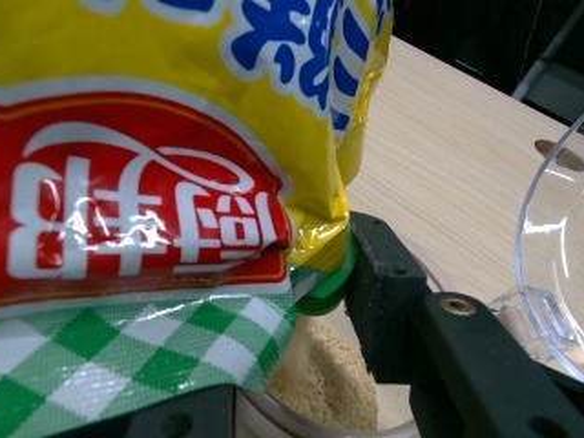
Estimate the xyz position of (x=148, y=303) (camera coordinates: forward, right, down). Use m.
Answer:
(0.059, -0.022, 0.013)

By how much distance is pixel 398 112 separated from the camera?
39.6 centimetres

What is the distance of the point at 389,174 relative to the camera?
0.320 m

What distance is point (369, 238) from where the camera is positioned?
9.5cm

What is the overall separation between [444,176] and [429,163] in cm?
1.8

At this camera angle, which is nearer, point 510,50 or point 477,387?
point 477,387

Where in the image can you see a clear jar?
[344,415]

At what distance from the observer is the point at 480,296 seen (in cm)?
25.2

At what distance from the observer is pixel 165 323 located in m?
0.058

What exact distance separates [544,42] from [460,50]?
1.079 ft

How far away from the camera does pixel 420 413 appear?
76 millimetres

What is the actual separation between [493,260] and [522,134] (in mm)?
219

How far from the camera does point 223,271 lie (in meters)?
0.063

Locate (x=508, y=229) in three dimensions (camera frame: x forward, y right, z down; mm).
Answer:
(309, 164, 8)

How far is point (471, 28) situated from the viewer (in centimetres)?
169.4

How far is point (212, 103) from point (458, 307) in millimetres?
59

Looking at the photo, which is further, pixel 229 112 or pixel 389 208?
pixel 389 208
